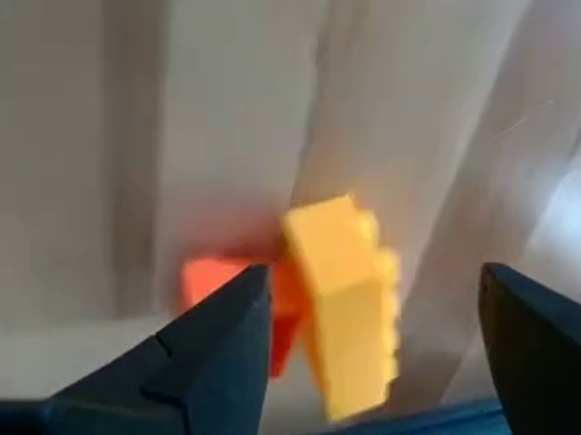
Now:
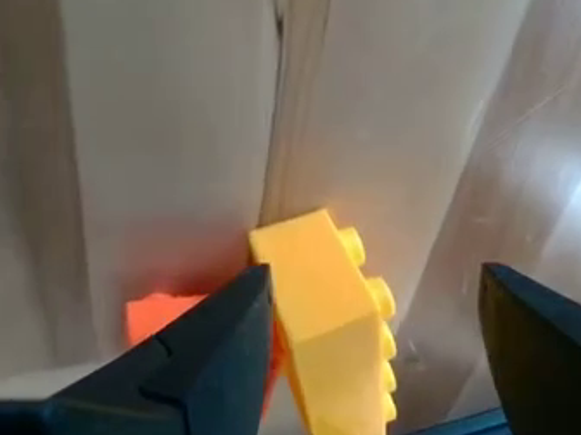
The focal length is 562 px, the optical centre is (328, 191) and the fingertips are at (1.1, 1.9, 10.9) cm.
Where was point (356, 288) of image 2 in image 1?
[369, 257]
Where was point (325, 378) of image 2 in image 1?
[341, 328]
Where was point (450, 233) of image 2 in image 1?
[443, 232]
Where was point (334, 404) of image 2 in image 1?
[346, 352]
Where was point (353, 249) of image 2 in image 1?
[370, 228]
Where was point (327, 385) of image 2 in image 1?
[342, 334]
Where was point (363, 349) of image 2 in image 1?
[371, 311]
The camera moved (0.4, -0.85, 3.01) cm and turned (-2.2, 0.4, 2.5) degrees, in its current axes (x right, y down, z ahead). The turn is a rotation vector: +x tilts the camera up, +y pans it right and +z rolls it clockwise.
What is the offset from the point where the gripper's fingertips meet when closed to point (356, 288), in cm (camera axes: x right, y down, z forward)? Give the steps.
Match in image 1: (369, 257)
Lens distortion: small
Corrected for the turn = (369, 257) rotated by (2.2, -0.4, -2.5) degrees = (367, 233)
Disparity in y = 233 - 288 = -55 px
Pixels from centre = 233 - 191 = 42 px
Depth = (focal length · move down - pixels from centre · move ahead) / disparity = (562 · (-0.85) - 42 · 3.01) / (-55) = (-477.7 - 126.42) / (-55) = -604.12 / (-55) = 11.0 cm
Right of the camera = (x - centre x) · depth / focal length = (356 - 328) · 11.0 / 562 = 0.5 cm
Down from the camera = (y - centre y) · depth / focal length = (288 - 191) · 11.0 / 562 = 1.9 cm
Offset = (right, down, depth) - fingertips = (0.5, 1.9, 11.0) - (1.1, 1.9, 10.9) = (-0.6, 0.0, 0.1) cm
Is that point where the fingertips would close? yes
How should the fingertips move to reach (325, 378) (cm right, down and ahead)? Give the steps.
Match in image 1: (341, 328)
Lens distortion: small
Corrected for the turn = (341, 328) rotated by (2.2, -0.4, -2.5) degrees = (342, 305)
Disparity in y = 305 - 378 = -73 px
Pixels from centre = 305 - 191 = 114 px
Depth = (focal length · move down - pixels from centre · move ahead) / disparity = (562 · (-0.85) - 114 · 3.01) / (-73) = (-477.7 - 343.14) / (-73) = -820.84 / (-73) = 11.2 cm
Right of the camera = (x - centre x) · depth / focal length = (325 - 328) · 11.2 / 562 = -0.1 cm
Down from the camera = (y - centre y) · depth / focal length = (378 - 191) · 11.2 / 562 = 3.7 cm
Offset = (right, down, depth) - fingertips = (-0.1, 3.7, 11.2) - (1.1, 1.9, 10.9) = (-1.2, 1.8, 0.3) cm
Is that point where the fingertips would close? no
